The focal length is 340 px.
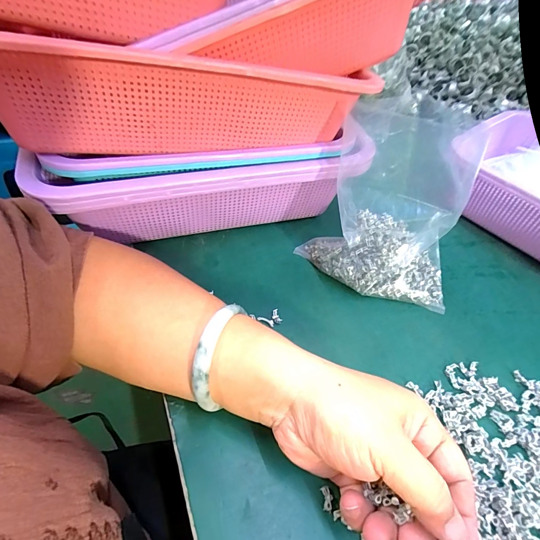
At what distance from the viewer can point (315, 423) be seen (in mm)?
170

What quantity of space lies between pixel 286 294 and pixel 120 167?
173 mm

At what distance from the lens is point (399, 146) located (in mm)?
320

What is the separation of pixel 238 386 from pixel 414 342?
0.173m

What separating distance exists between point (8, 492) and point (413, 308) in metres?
0.306

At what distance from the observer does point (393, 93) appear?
55.3 cm

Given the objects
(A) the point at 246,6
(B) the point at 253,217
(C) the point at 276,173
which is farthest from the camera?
(B) the point at 253,217

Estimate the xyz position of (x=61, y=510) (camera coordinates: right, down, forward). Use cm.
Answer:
(-9.7, 11.2, 15.6)

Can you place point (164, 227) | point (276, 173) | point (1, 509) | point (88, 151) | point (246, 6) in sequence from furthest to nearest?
1. point (164, 227)
2. point (276, 173)
3. point (88, 151)
4. point (246, 6)
5. point (1, 509)

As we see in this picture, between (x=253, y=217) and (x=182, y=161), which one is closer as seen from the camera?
(x=182, y=161)

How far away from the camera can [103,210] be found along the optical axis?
25.5 cm

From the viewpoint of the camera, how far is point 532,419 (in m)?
0.253

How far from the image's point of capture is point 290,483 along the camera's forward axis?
0.214 metres

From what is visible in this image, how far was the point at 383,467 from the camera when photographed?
15.7 centimetres

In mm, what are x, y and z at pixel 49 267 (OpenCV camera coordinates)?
(-131, -2, 201)

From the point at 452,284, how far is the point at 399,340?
0.097 meters

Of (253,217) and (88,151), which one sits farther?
(253,217)

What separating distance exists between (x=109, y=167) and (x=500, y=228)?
0.391 m

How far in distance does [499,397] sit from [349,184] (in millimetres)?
211

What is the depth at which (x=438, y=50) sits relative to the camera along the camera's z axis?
2.200 ft

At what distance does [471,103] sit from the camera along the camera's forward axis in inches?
22.79

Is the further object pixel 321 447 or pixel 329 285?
pixel 329 285

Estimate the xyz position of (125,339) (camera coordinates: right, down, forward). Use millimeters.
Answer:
(-90, 44, 211)
